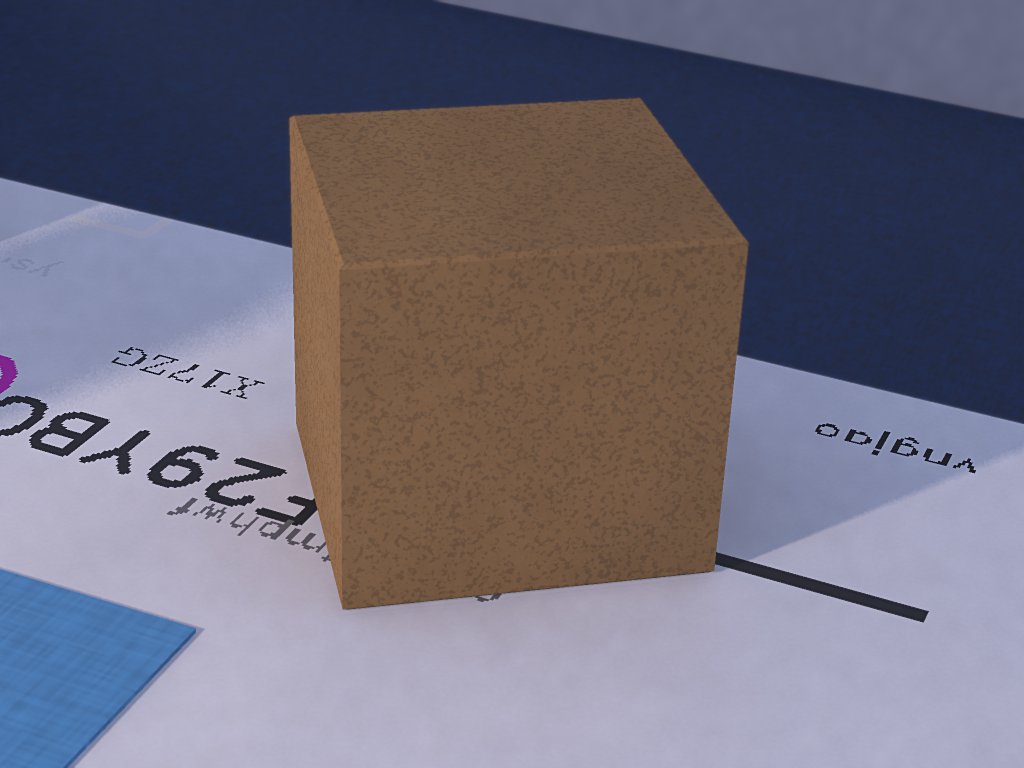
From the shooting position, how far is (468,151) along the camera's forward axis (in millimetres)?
359

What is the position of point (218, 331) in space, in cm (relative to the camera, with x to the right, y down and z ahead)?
(-6.6, -1.2, 44.0)

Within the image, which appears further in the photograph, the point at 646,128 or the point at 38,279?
the point at 38,279

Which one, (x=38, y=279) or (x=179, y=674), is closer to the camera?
(x=179, y=674)

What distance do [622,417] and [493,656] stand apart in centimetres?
4.7

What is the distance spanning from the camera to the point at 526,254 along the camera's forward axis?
12.74 inches

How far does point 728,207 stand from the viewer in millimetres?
2490

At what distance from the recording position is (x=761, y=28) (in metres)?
2.911

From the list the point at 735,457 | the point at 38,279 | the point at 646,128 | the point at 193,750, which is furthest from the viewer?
the point at 38,279

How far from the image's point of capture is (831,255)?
2.379 metres

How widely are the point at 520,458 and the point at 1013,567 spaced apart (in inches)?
3.91

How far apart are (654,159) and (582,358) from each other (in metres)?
0.046

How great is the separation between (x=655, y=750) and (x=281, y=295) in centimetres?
17.5

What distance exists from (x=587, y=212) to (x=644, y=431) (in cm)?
4.0

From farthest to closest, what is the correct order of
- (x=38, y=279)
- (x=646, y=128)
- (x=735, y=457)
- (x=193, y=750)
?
1. (x=38, y=279)
2. (x=735, y=457)
3. (x=646, y=128)
4. (x=193, y=750)

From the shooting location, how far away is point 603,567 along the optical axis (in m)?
0.359

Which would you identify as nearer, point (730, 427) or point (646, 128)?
point (646, 128)

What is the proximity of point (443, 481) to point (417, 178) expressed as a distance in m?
0.054

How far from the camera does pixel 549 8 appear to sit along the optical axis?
3055 mm

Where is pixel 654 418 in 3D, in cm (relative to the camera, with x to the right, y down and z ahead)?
(2.5, 0.6, 34.5)

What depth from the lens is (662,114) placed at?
275.5 cm

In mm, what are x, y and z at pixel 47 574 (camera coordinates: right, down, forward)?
(-84, 35, 358)

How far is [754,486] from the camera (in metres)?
0.392
